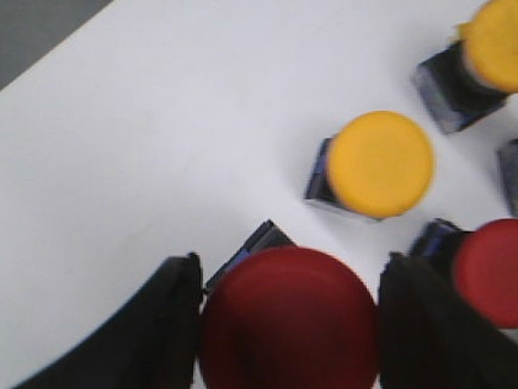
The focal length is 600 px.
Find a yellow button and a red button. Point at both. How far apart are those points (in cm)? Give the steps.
Yellow button: pixel (382, 161), depth ≈ 21.2 cm
Red button: pixel (288, 344), depth ≈ 11.5 cm
Difference across the image ≈ 4.7 cm
Depth difference = 21.2 − 11.5 = 9.7 cm
Distance = √(difference across the image² + depth difference²) = √(4.7² + 9.7²) = 10.8 cm
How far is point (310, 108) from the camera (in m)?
0.29
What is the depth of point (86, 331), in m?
0.27
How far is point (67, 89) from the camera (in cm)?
28.2
